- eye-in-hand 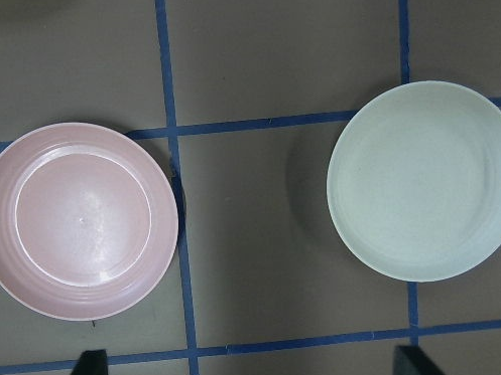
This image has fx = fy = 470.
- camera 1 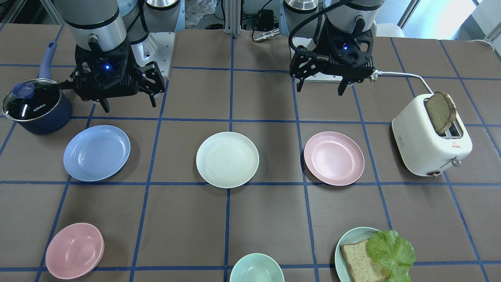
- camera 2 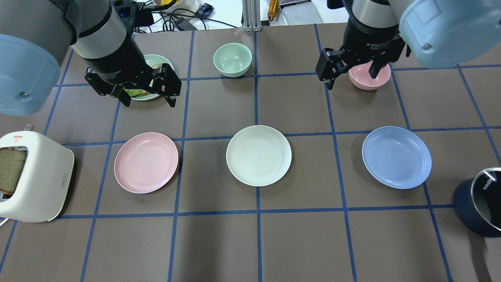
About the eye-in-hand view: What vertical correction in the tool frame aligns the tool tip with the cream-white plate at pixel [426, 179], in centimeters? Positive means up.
3.4

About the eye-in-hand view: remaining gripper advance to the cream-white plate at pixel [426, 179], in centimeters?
32.9

